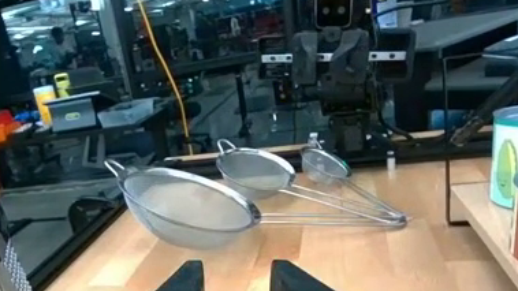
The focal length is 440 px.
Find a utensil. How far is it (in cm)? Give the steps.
Position in the image: (259, 174)
Edge pixels: (216, 163), (405, 217)
Size in pixels = sqrt((405 - 216)**2 + (217 - 163)**2) = 197 px
Actual size ~ 27.5 cm
Distance = focal length * actual size / size in pixels = 440 * 27.5 / 197 = 61.4 cm
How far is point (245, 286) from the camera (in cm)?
45.0
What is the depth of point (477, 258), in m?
0.418
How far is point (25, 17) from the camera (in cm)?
339.4
